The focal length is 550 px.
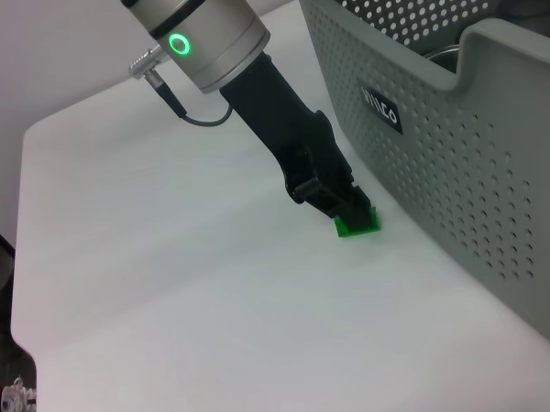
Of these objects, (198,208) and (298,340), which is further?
(198,208)

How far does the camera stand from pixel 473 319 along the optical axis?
0.335 m

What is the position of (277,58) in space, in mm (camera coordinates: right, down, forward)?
(3, -177, 665)

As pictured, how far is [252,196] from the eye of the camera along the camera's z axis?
492mm

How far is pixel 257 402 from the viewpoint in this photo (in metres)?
0.344

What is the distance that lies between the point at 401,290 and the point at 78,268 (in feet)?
0.953

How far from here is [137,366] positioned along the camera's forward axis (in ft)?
1.299

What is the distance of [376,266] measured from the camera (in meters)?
0.389

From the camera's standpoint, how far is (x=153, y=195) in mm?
544

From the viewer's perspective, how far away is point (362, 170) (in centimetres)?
46.7

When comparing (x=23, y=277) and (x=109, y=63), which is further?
(x=109, y=63)

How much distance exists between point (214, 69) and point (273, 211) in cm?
18.4

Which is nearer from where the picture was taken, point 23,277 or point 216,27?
point 216,27

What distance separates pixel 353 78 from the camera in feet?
1.220

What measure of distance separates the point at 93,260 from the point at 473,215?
1.112ft

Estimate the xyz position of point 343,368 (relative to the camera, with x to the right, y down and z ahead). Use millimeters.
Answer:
(42, 100, 341)

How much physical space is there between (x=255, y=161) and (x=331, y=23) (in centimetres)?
19.1

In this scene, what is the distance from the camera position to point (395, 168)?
375 millimetres

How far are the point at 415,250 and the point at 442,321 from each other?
62 mm

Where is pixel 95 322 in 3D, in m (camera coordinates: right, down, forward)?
(-0.141, 0.092, 0.443)

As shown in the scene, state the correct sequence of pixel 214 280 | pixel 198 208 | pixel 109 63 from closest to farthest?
pixel 214 280
pixel 198 208
pixel 109 63

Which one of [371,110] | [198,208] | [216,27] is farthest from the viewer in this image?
[198,208]

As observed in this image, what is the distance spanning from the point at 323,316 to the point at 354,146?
6.49 inches
